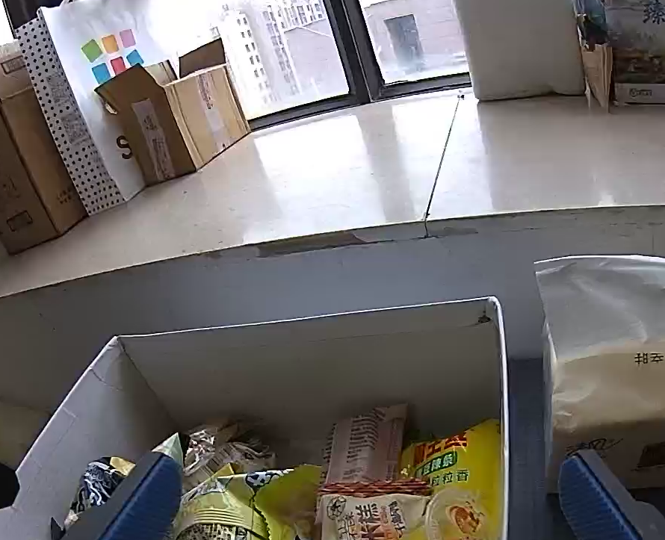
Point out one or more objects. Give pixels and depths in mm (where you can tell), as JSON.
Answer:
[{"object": "clear yellow jelly cup", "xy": [460, 529]}, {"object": "box", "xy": [299, 329], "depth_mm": 282}, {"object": "tissue pack", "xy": [651, 406], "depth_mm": 188}]

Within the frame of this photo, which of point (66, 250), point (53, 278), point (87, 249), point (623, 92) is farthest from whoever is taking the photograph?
point (66, 250)

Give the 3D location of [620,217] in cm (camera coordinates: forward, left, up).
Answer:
(26.8, -19.4, 4.1)

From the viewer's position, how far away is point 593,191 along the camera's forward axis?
0.29m

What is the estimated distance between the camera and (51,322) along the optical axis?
553mm

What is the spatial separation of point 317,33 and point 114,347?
2.358ft

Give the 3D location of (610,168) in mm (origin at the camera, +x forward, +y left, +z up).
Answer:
(321, -224, 90)

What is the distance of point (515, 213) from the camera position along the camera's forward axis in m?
0.30

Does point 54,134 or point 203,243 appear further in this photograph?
point 54,134

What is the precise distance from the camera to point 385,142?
535 mm

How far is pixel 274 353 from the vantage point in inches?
11.65

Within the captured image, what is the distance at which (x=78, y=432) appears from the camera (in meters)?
0.28

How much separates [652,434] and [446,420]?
5.31 inches

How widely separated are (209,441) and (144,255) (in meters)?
0.24

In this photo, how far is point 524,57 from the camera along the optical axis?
54.2cm

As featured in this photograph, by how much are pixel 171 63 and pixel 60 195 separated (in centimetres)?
36.3

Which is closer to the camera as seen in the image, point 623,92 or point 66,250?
point 623,92

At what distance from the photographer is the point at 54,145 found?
28.01 inches
